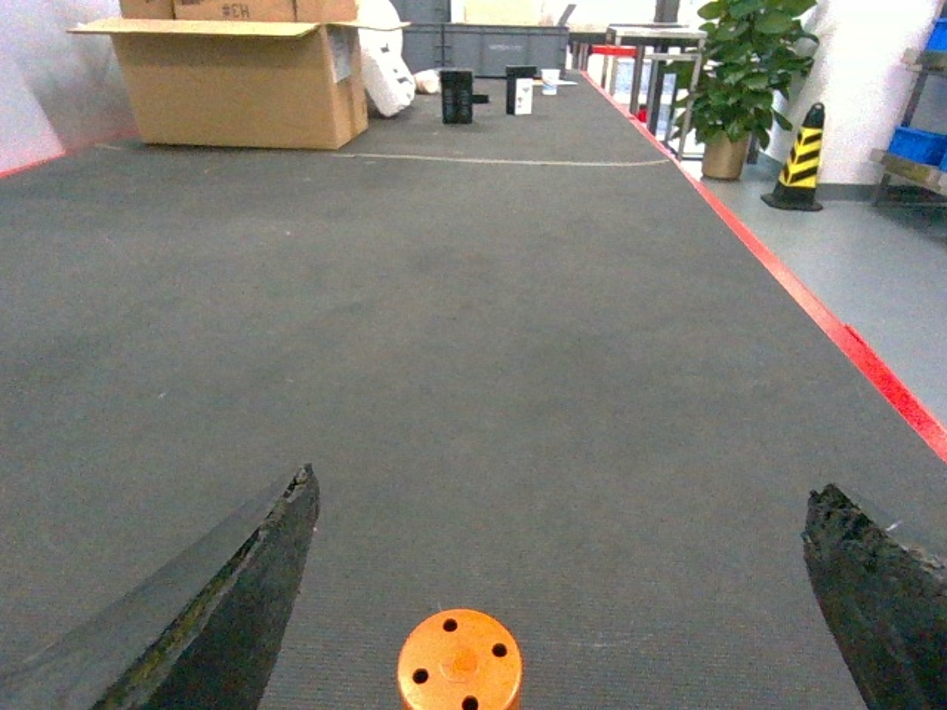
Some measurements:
Shift needed to aim at the orange cap, excluding any forward motion? [centimetres] Reply in plain English.

Move 1.7 cm to the left and 13.6 cm down.

I want to know how far the orange cap is from the camera. [centimetres] Reply in plain English.

Maybe 22.1 cm.

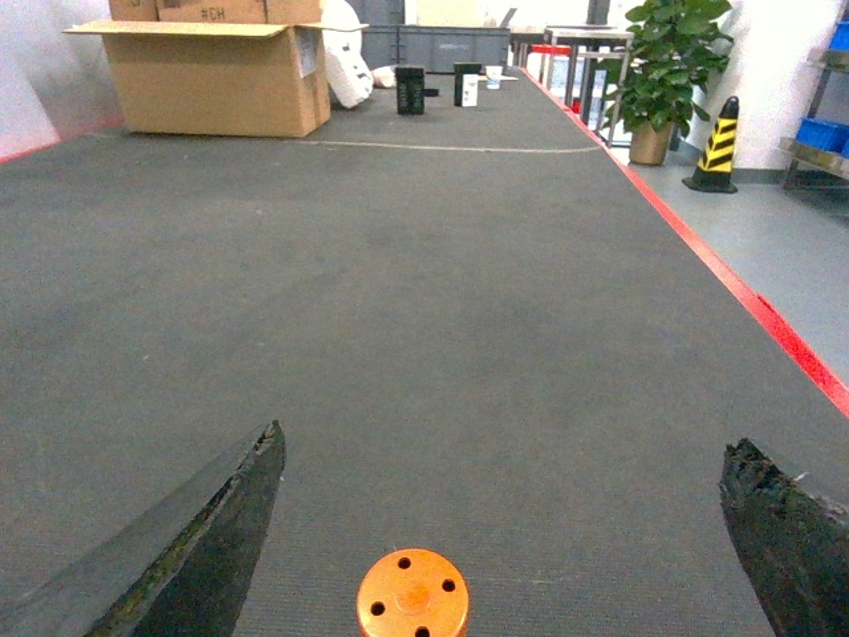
Shift needed to aim at the orange cap, excluding any forward motion? [centimetres] Reply in plain English.

Move 1.7 cm to the left and 13.7 cm down.

I want to know how far the orange cap is from the camera. [centimetres] Reply in plain English.

Maybe 21.9 cm.

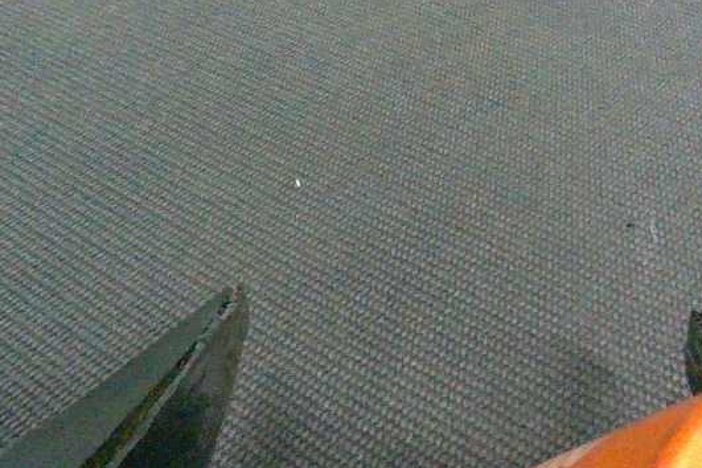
I want to know how far the orange cap at 678,450 is from the camera. [centimetres] Reply in plain English.

Maybe 5.1 cm.

